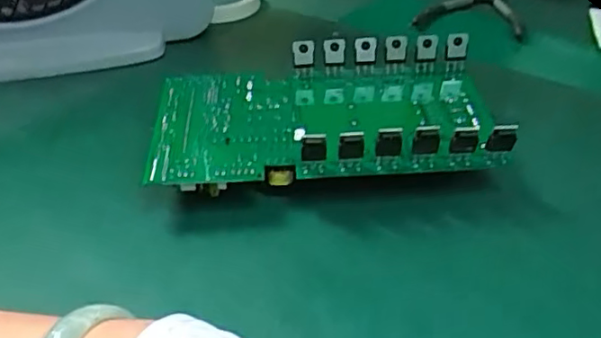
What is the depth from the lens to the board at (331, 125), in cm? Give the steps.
Edges: (145, 161), (518, 125)
Real span across the view ≈ 26.2 cm
Apparent span = √((518 - 145)² + (161 - 125)²) = 375 px
Focal length ≈ 620 px
Depth = focal length × real span / apparent span = 620 × 26.2 / 375 = 43.3 cm
